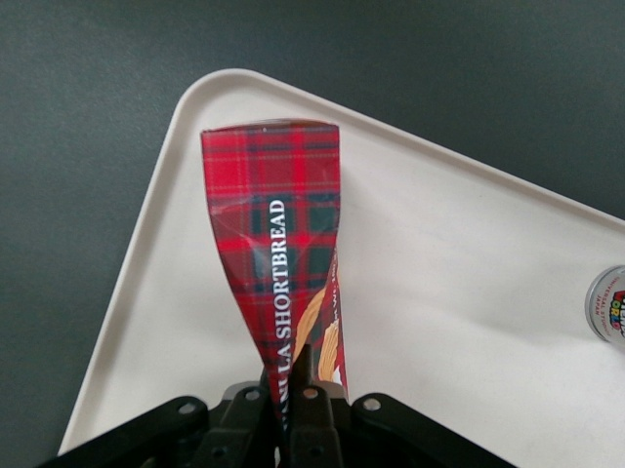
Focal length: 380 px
> If I'm looking through this camera, how far away is the point at (252, 31)? [centimeters]
21.0
> Quick one: the tray at (439, 293) or the red cookie box at (278, 224), which is farther out from the camera?
tray
> how far away is the point at (313, 165) from the camera in this shot
[centimeters]
10.6
> Find the distance between the point at (10, 275) and the camera. [centimeters]
19.9
> Can you tell how far the point at (554, 401) is from the camera? [centimeters]
24.8
> Guess how far the point at (211, 93) is from the lens. [centimeters]
20.6
> What distance is the point at (150, 389) from the camera at? [centimeters]
21.2
> What's the depth to the point at (419, 238)? [centimeters]
22.9
